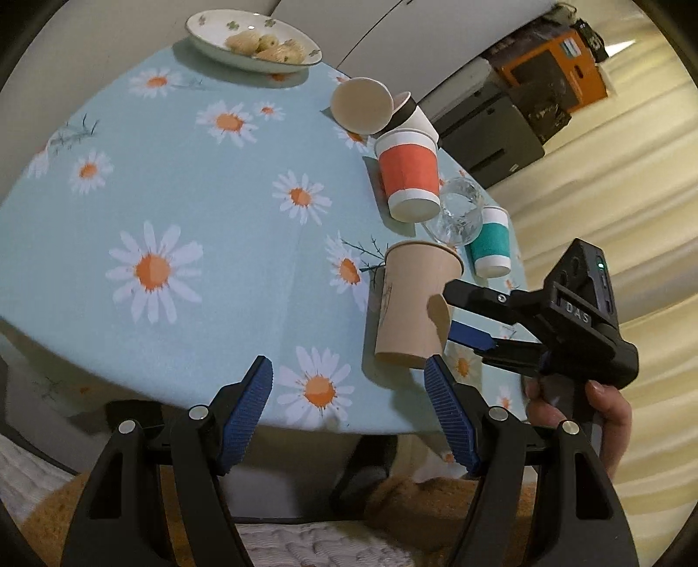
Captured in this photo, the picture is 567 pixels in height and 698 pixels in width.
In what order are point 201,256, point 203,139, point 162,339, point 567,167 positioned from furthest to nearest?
point 567,167 > point 203,139 > point 201,256 > point 162,339

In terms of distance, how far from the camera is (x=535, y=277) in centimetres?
96.7

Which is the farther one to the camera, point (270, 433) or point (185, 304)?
point (270, 433)

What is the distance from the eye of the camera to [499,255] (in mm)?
333

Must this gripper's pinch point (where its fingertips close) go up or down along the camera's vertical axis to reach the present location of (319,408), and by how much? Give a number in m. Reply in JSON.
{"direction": "down", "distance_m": 0.045}

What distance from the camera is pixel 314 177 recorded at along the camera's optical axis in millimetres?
236

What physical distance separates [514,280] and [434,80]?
136.0cm

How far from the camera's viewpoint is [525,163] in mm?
1018

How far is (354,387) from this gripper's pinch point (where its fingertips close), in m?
0.072

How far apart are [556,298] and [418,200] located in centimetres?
16.5

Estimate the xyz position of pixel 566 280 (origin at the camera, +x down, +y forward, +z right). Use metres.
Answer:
(-0.010, 0.175, 0.182)

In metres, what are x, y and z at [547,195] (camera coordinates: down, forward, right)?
(-0.459, 0.971, 0.935)

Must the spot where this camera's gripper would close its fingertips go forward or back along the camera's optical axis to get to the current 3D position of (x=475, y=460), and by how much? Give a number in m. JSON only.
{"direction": "back", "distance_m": 0.070}

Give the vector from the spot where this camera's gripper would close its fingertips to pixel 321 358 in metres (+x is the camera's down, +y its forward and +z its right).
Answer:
(0.012, 0.054, -0.020)

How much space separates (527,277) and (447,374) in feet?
3.837

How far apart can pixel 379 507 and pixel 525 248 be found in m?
1.169

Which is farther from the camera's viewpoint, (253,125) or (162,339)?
(253,125)

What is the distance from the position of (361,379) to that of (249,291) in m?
0.105

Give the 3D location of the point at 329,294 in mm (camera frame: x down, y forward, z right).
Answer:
(2, 206, -16)

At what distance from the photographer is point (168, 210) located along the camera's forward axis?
146 millimetres

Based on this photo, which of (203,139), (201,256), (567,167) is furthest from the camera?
(567,167)

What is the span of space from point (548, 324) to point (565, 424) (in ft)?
0.298

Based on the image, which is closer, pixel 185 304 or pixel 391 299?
pixel 185 304

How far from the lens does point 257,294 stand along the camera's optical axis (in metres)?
0.171

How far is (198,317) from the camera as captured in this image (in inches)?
5.62

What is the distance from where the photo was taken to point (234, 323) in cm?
15.5

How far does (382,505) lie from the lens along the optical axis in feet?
1.315
